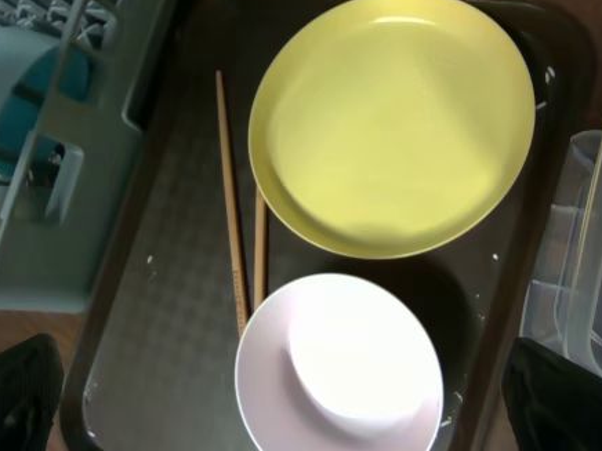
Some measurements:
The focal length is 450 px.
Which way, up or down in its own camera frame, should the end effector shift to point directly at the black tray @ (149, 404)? Down
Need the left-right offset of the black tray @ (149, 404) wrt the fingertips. 9.9 cm left
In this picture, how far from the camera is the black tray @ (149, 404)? Roughly 34.5 cm
